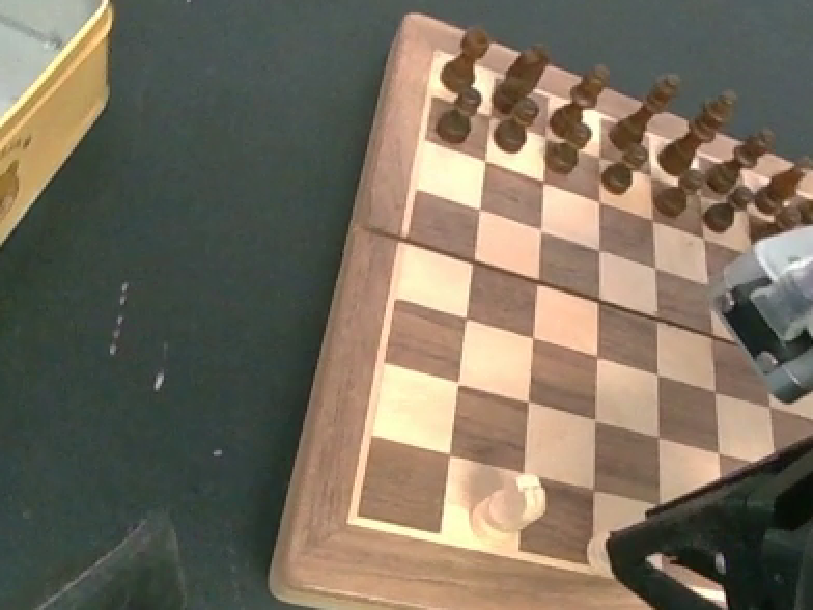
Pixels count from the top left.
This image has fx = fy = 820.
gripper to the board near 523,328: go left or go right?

right

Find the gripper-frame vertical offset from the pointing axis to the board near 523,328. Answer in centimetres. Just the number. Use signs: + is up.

-9.2

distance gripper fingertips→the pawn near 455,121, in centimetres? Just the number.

30.1

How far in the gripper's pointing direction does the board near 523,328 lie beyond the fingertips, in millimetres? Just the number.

233

